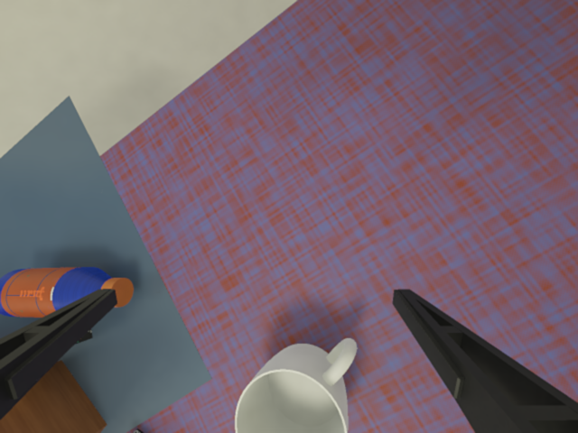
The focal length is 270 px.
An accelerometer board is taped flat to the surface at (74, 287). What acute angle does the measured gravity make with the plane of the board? approx. 56°
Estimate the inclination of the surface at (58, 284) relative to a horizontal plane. approx. 26°
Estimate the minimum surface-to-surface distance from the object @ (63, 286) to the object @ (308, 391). approx. 163 millimetres
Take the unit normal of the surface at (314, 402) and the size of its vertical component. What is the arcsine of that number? approx. 90°
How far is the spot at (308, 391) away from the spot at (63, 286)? approx. 266 millimetres
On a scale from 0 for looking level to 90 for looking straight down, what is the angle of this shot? approx. 75°
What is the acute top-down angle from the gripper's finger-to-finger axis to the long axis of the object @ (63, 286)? approx. 2°
